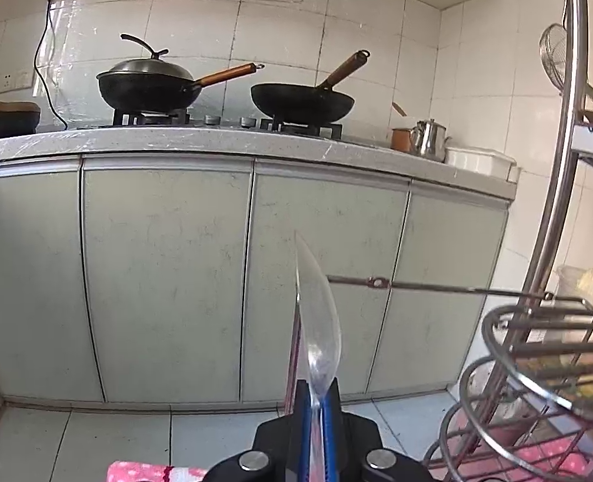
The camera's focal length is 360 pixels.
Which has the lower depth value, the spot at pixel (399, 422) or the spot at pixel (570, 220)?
spot at pixel (570, 220)
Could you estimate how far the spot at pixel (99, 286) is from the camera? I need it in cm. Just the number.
77.4
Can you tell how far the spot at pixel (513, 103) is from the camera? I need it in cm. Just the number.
97.6
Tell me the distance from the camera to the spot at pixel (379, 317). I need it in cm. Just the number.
98.6
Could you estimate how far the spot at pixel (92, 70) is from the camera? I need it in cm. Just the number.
109.3
